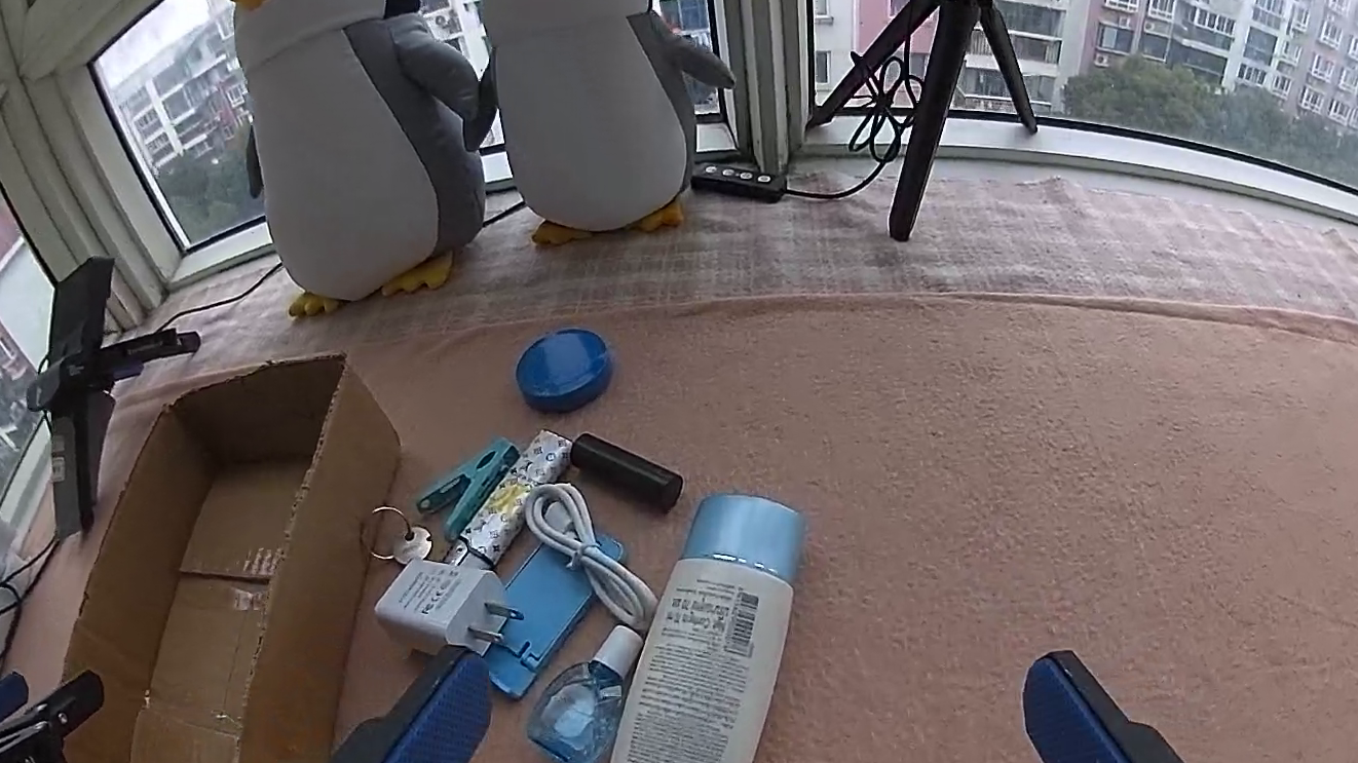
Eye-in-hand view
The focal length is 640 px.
> Someone sees this photo reflected in a mirror. Which half, left or right, should they look at to find the white charger plug?
right
> If I stand where the camera is, which way do I move my hand to go from the black tube to the key seen at (404, 541), right or left?
left
